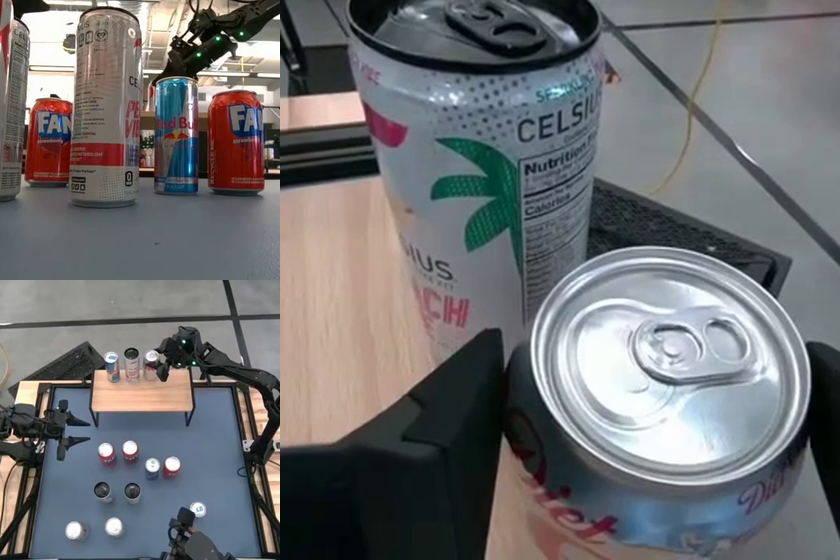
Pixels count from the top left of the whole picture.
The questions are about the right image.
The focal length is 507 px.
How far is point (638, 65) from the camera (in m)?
2.702
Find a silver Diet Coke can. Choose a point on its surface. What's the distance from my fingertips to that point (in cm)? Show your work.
Where the fingertips would meet: pixel (666, 370), depth ~ 10.9 cm
Silver Diet Coke can: pixel (657, 388), depth ~ 9.3 cm
Forward = object depth - fingertip depth = 9.3 - 10.9 = -1.6 cm
Right of the fingertips ~ -0.3 cm
Down from the fingertips ~ 0.0 cm
Total distance = sqrt(forward**2 + right**2 + down**2) = sqrt((-1.6)**2 + (-0.3)**2 + 0.0**2) = 1.6 cm
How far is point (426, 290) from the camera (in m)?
0.144
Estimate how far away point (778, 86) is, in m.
2.702
